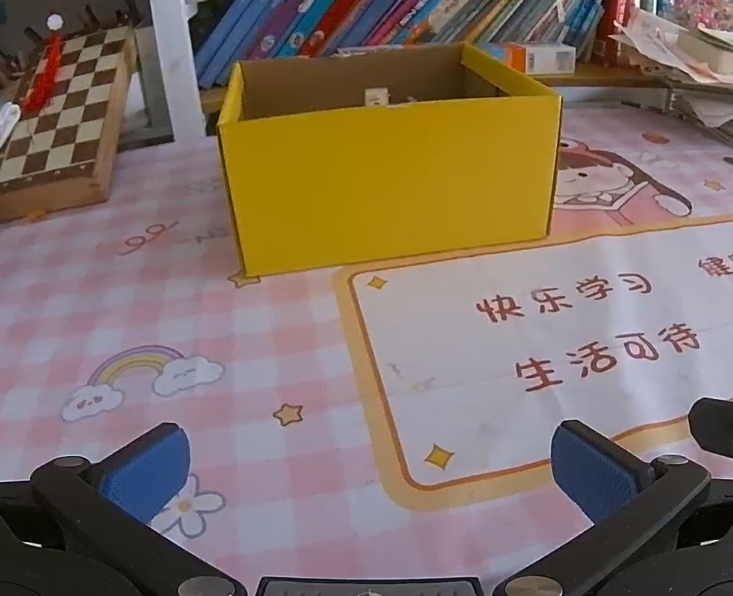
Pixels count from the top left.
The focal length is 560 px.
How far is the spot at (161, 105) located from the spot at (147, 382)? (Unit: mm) 527 millimetres
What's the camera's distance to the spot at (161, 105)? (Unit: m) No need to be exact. 0.71 metres
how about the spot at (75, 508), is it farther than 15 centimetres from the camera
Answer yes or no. No
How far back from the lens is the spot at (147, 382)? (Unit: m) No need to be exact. 0.32 metres
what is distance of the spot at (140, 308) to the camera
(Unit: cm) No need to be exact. 38 centimetres
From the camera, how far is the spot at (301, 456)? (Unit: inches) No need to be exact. 11 inches
